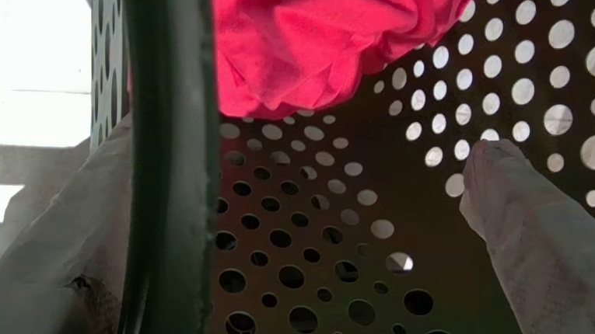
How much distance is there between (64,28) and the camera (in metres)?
0.43

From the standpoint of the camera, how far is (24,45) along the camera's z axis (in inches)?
16.71

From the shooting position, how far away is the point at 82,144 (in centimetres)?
49.9

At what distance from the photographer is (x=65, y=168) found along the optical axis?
0.51 meters

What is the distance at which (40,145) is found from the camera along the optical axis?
482mm

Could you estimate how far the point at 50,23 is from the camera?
0.42m

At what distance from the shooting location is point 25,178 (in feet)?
1.62
